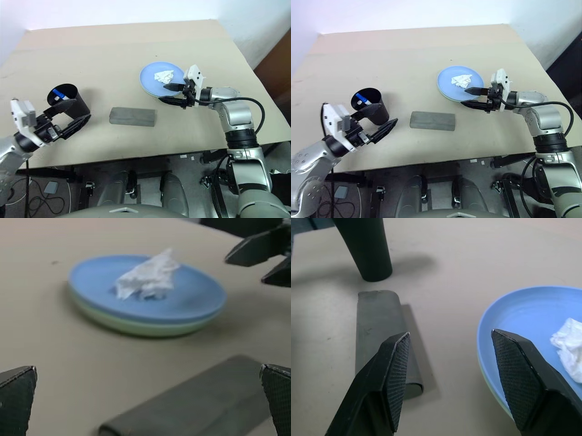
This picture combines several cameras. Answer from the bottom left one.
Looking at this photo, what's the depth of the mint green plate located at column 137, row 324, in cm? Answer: 33.3
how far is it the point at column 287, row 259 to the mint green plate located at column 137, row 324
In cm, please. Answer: 15.3
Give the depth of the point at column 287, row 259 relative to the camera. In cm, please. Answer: 31.8
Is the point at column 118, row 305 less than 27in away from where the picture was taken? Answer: Yes
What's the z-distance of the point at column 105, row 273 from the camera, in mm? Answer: 430
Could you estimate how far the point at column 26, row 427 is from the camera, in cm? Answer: 8.9
